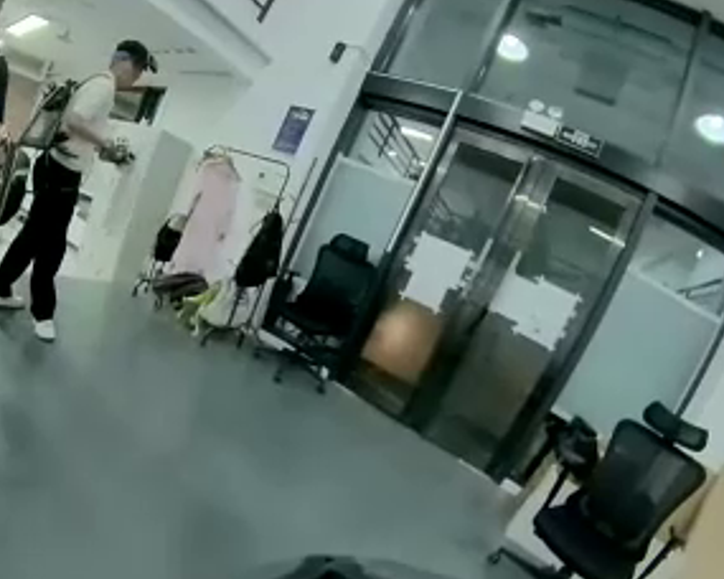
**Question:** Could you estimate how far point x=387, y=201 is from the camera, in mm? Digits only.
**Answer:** 3207

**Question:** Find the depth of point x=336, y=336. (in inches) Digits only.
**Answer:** 119.6

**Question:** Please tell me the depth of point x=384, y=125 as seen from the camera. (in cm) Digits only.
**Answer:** 327.2

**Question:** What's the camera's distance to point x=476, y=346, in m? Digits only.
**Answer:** 2.862

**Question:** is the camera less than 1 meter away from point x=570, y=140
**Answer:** Nope.

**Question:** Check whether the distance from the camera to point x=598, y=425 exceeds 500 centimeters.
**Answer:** Nope.

